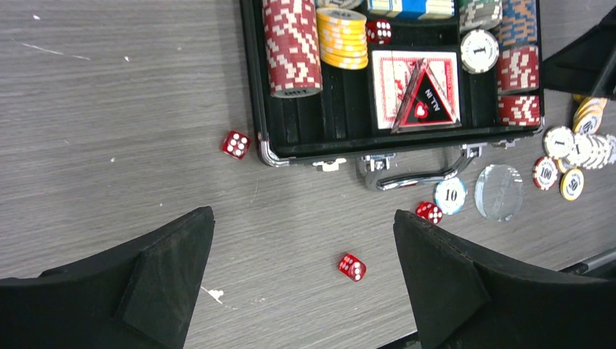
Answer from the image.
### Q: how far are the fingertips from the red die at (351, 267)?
14.4cm

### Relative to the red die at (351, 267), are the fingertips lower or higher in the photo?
higher

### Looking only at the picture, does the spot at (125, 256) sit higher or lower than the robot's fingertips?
lower

